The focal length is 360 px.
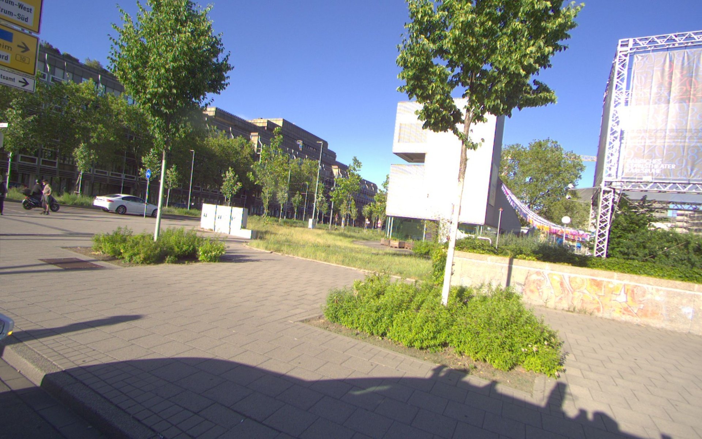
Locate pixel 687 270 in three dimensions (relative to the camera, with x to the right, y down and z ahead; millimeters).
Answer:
(10130, 1213, 10913)

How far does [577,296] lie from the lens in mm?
7658

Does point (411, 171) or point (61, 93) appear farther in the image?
point (61, 93)

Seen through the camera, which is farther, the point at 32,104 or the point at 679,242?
the point at 32,104

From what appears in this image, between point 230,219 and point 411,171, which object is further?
point 411,171

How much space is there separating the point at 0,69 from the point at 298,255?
8.83 m

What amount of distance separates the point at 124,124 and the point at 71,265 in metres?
55.6

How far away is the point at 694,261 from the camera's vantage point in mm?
11989

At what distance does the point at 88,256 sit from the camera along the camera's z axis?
7966 millimetres

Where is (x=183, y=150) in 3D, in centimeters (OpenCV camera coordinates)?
(-3061, -1368, 6542)

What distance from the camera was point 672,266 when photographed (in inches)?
476

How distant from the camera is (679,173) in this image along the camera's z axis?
11.9 m

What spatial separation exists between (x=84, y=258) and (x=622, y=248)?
1720 cm

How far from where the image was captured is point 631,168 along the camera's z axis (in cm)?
1258

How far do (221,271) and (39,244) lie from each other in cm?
488

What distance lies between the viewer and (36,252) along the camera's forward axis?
7566 millimetres

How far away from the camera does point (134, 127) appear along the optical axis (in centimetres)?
5354

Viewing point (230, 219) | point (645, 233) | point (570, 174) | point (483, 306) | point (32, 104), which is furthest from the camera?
point (570, 174)

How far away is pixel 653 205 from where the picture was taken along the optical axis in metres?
14.0

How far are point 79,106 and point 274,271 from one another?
56253 millimetres

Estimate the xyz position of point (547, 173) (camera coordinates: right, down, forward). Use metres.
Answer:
(36.76, -10.14, 67.97)

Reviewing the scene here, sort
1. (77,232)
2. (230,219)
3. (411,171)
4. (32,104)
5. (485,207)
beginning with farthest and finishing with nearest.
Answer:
(32,104), (411,171), (485,207), (230,219), (77,232)

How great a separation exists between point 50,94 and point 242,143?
116 feet
